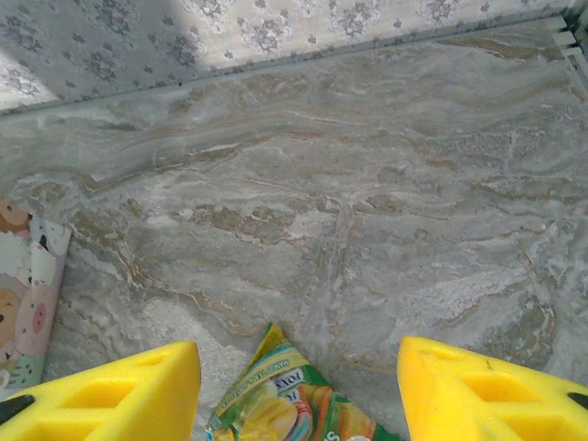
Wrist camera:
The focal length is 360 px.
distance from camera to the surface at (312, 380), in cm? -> 31.6 cm
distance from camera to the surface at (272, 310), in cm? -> 36.9 cm
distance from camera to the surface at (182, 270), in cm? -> 39.7 cm
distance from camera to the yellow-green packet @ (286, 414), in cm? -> 29.6 cm
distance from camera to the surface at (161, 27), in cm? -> 44.3 cm
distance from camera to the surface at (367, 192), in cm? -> 40.6 cm
